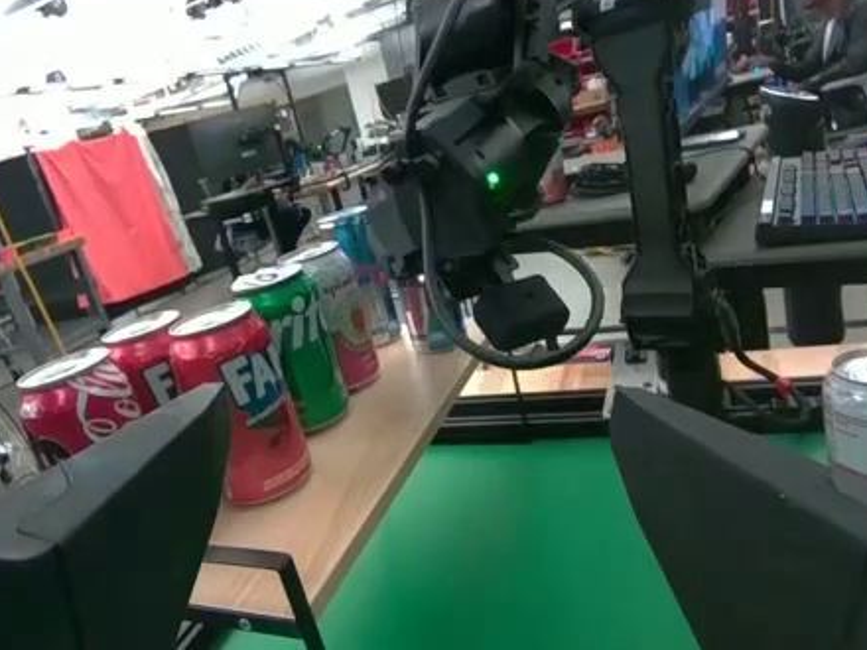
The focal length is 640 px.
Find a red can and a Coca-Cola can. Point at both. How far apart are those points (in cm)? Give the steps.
Red can: at (221, 347), depth ≈ 38.1 cm
Coca-Cola can: at (136, 343), depth ≈ 41.1 cm
Offset across the image ≈ 6.2 cm
Depth offset = 41.1 - 38.1 = 3.0 cm
Total distance = sqrt(offset across the image^2 + depth offset^2) = sqrt(6.2^2 + 3.0^2) = 6.9 cm
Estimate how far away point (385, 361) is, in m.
0.59
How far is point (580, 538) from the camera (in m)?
0.52
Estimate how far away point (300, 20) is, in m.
4.94
